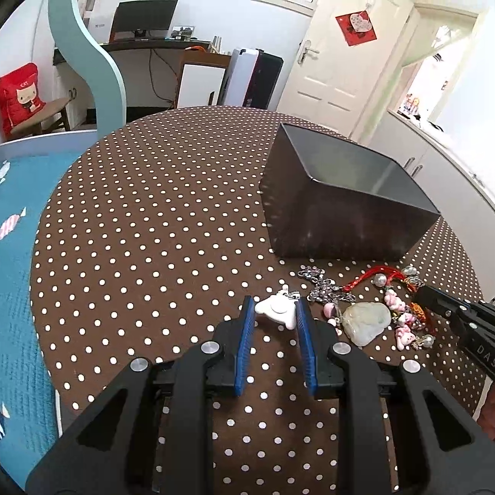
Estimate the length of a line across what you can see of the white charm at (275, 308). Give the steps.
Real size ≈ 1.9 cm
Opposite edges: (269, 297), (286, 327)
Apparent size = √((286 - 269)² + (327 - 297)²) = 34 px
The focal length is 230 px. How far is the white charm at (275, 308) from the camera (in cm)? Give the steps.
Depth = focal length · real size / apparent size = 230 · 1.9 / 34 = 12.9 cm
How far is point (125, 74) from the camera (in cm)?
130.0
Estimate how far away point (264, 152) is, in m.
0.28
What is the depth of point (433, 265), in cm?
24.0
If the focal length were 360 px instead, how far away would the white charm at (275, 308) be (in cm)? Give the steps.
Depth = focal length · real size / apparent size = 360 · 1.9 / 34 = 20.1 cm
